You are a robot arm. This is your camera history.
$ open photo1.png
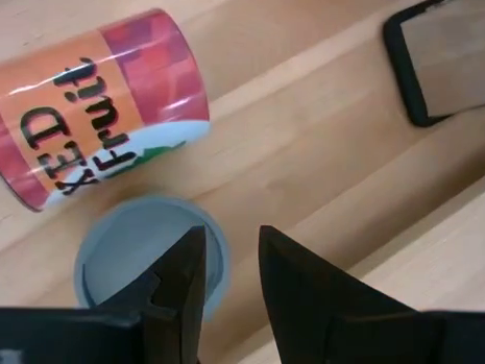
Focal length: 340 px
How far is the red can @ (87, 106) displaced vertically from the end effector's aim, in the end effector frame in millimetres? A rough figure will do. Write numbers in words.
Up: thirty-eight millimetres
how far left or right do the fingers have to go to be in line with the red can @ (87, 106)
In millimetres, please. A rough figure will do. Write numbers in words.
Left: fifty-one millimetres
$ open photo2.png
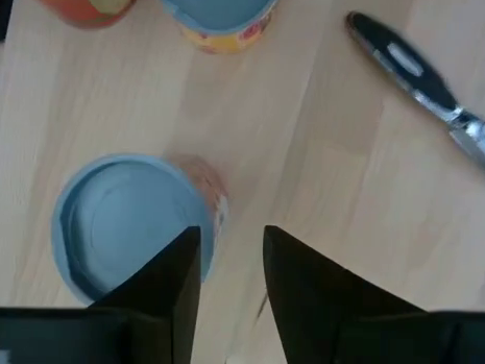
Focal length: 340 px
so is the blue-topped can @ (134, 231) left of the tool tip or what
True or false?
True
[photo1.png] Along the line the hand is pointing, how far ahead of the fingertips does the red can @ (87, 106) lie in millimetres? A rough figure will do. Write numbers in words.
Twenty-eight millimetres
